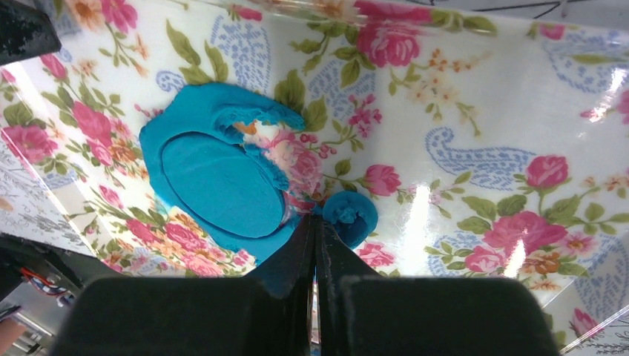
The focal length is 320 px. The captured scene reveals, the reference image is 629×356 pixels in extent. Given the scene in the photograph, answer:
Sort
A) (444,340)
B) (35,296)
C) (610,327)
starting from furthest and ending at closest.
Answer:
(35,296) > (610,327) > (444,340)

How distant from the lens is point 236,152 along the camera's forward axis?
13.8cm

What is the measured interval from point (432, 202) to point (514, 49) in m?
0.060

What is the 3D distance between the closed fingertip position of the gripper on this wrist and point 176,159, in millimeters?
73

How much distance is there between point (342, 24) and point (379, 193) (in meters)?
0.066

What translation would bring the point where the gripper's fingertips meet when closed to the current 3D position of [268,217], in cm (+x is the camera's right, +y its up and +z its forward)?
(-2.4, 0.0, 1.0)

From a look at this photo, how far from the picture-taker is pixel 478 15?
3.24 inches

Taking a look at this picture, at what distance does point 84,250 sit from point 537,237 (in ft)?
1.164

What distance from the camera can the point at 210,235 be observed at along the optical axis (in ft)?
0.625

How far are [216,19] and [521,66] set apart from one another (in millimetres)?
92

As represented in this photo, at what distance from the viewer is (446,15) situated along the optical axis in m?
0.085

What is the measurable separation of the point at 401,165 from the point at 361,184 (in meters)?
0.019

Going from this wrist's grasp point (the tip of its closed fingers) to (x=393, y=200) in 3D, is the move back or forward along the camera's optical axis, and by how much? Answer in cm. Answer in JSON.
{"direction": "back", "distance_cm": 1.9}

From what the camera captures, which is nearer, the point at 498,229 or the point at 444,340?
the point at 444,340

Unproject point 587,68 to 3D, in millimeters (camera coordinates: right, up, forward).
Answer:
(70, 29, 82)

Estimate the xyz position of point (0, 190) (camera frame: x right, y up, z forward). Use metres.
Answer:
(-0.266, -0.007, 0.266)

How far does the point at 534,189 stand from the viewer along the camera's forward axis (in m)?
0.109

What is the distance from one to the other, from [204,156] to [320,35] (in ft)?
0.260

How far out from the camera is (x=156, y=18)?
0.360ft

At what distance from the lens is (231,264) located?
8.30 inches

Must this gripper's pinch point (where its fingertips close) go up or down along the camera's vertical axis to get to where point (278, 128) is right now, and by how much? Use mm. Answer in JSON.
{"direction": "up", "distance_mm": 39}

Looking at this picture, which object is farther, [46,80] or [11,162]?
[11,162]

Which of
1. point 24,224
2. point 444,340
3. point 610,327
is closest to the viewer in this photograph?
point 444,340

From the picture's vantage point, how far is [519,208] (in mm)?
116

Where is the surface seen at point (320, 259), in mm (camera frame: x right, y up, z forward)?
(1, -22, 92)

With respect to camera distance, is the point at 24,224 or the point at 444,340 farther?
the point at 24,224

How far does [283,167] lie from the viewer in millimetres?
137
